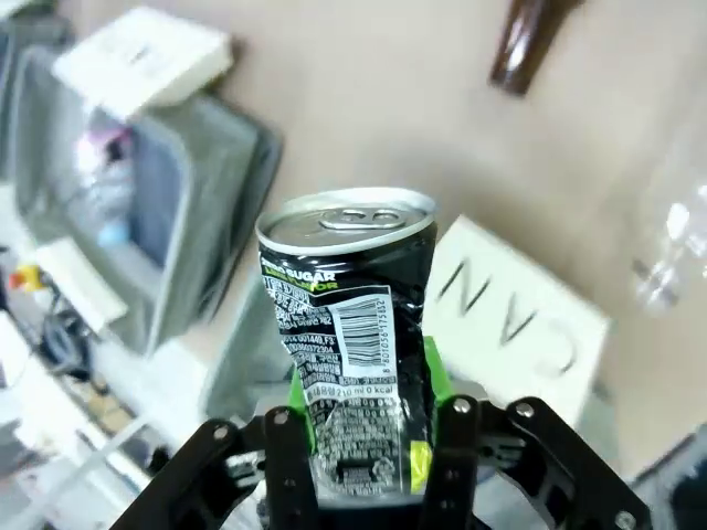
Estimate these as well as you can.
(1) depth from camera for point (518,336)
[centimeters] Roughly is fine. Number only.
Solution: 20
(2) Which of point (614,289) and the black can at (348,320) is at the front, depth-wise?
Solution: black can at (348,320)
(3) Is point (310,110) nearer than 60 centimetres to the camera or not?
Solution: yes
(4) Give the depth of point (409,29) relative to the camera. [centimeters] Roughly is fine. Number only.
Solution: 23
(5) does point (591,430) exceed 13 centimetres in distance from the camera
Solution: yes
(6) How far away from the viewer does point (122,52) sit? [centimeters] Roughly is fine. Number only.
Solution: 24
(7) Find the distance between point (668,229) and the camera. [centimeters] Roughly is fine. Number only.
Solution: 20
